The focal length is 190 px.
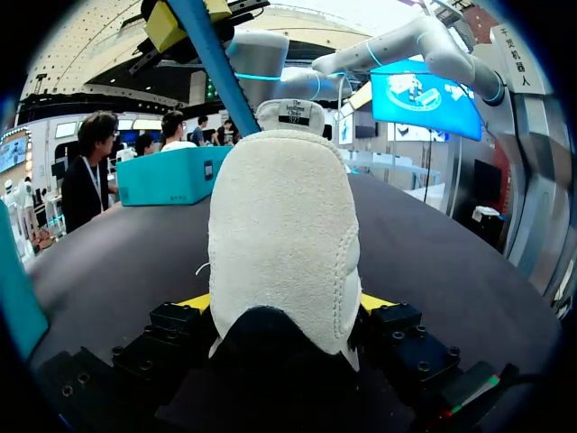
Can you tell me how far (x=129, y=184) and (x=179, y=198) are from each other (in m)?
0.200

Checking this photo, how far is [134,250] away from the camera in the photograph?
0.704ft

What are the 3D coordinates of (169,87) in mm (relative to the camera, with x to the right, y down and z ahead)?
(-4558, -5181, 4951)

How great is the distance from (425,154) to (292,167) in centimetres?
392.4

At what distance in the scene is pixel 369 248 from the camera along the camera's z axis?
0.783ft

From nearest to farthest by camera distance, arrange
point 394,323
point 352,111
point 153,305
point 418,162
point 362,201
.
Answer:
point 394,323 → point 153,305 → point 362,201 → point 418,162 → point 352,111

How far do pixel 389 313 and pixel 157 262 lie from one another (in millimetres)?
242

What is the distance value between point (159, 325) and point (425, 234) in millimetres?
370

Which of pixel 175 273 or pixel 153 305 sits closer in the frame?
pixel 153 305

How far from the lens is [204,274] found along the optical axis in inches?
7.27

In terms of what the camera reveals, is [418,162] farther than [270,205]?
Yes

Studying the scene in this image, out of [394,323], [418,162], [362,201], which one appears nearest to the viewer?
[394,323]

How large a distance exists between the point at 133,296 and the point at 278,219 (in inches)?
7.08

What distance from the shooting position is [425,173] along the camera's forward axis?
185.4 cm

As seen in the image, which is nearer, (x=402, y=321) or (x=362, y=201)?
(x=402, y=321)

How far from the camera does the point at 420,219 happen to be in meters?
0.339

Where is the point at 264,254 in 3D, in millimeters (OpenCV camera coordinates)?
(-8, 13, 71)

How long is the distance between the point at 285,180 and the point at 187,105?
8.702 meters

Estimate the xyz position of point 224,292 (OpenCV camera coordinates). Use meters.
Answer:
(-0.026, 0.030, 0.072)

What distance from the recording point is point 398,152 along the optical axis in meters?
3.618

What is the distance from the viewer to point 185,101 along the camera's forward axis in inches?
230.72

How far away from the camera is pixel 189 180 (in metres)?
0.402

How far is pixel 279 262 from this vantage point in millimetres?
70
